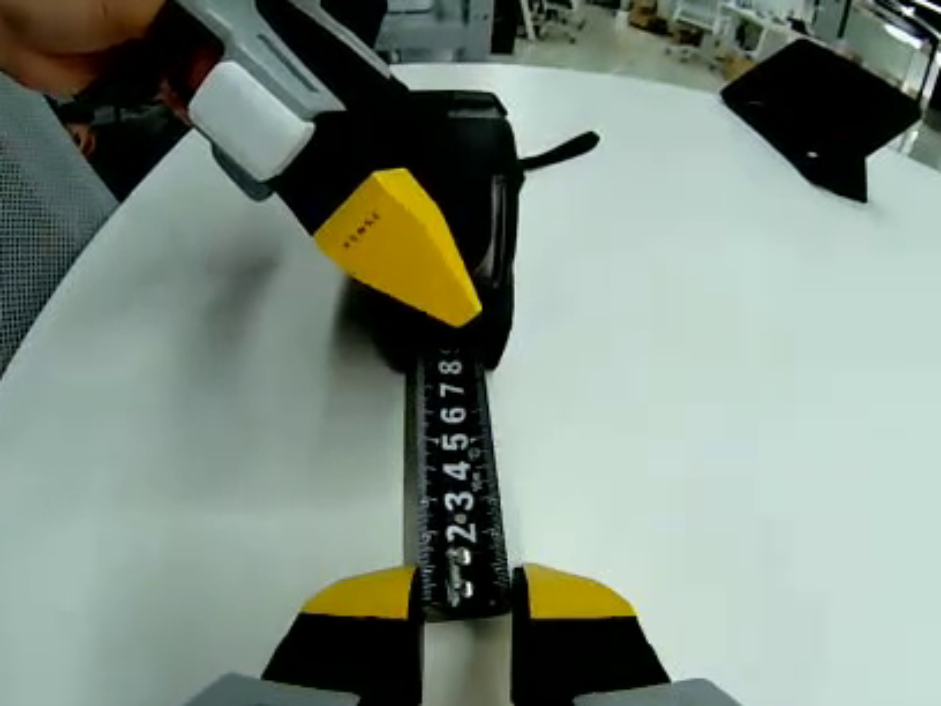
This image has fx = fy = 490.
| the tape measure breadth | 2.2 cm |
